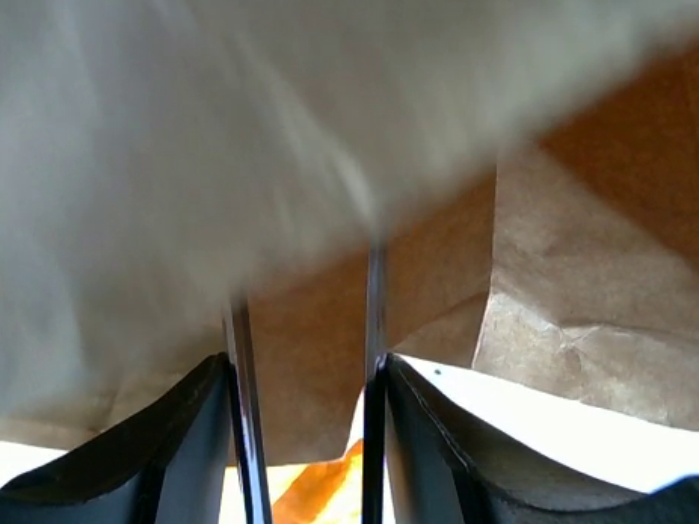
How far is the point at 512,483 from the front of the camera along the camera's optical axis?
0.069 meters

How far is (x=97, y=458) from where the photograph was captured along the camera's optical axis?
0.236 feet

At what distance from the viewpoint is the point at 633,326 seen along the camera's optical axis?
16.3cm

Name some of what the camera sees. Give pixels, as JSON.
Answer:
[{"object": "paper", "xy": [313, 342]}]

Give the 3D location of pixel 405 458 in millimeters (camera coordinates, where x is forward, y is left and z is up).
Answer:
(100, -9, -33)

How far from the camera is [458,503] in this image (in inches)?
2.65

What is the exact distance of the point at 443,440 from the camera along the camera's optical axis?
0.087m

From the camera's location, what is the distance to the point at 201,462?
85 mm

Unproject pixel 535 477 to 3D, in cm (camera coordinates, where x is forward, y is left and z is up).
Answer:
(7.2, -2.2, -2.6)

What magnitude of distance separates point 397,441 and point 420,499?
20 millimetres

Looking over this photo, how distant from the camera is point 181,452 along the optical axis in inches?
3.12

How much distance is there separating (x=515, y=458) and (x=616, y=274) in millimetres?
98

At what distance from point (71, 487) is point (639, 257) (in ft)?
0.517

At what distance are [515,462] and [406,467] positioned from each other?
24 millimetres

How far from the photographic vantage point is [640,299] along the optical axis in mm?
164
